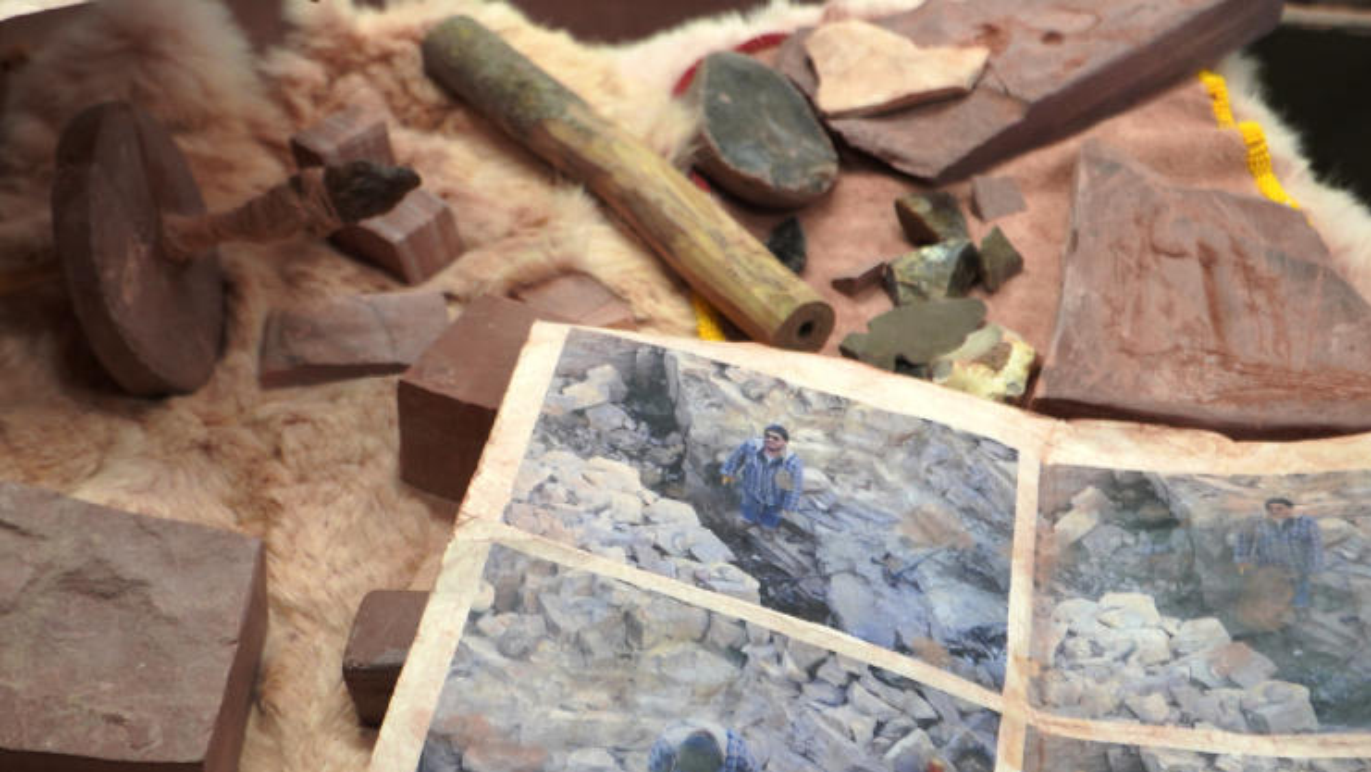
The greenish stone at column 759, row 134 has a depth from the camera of 641 millimeters.
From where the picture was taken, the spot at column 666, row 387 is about 527 millimeters away.
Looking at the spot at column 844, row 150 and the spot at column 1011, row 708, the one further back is the spot at column 844, row 150.
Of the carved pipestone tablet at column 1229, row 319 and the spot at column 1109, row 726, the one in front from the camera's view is the spot at column 1109, row 726.
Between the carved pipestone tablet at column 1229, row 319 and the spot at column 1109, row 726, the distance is 140 millimeters.
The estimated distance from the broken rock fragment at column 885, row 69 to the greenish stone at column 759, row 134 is 48 millimeters.
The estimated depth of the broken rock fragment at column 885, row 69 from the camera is 667 millimeters.
